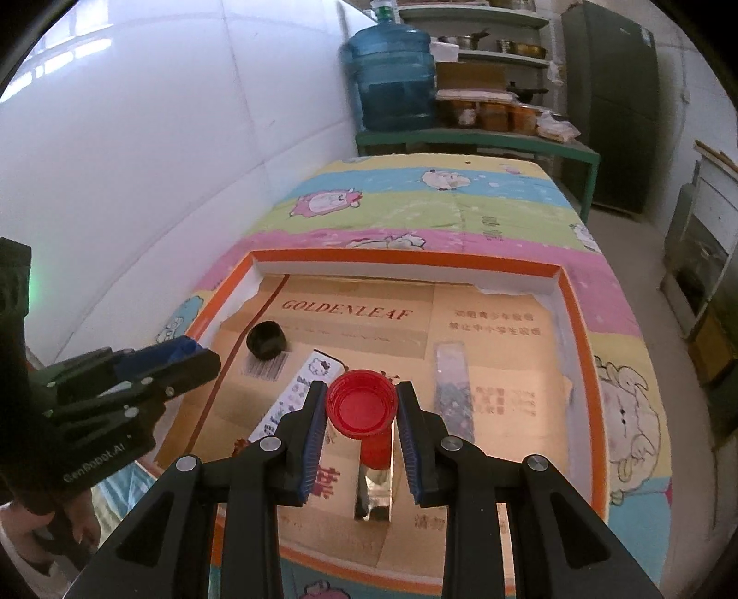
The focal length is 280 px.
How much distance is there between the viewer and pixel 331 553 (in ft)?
0.371

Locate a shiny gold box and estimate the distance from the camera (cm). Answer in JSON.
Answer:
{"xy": [375, 488], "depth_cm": 12.8}

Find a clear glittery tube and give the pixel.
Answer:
[455,382]

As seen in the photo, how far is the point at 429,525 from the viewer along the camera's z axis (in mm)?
118

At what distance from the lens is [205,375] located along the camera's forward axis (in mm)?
143

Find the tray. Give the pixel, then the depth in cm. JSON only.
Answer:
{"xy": [576, 341], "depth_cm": 15.8}

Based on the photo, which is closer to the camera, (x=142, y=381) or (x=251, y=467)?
(x=251, y=467)

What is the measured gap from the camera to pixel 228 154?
345 mm

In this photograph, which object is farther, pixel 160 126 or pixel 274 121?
pixel 274 121

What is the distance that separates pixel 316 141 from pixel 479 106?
0.555 metres

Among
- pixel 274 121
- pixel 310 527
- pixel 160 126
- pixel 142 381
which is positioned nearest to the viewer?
pixel 142 381

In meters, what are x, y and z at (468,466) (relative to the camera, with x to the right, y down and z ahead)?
(0.029, 0.042, 0.068)

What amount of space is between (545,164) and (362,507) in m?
2.137

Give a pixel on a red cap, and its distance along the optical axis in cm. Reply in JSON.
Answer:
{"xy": [362, 409], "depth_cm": 11.8}

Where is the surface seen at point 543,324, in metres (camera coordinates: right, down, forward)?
(0.141, 0.007, 0.193)

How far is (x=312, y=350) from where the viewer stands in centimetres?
20.9

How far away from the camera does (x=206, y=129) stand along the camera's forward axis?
29.1 cm

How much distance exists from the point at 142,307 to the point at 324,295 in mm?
218

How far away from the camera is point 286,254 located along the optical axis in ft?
0.886

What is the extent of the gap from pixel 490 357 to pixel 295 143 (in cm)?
55.3

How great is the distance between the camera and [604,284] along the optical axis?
0.216m
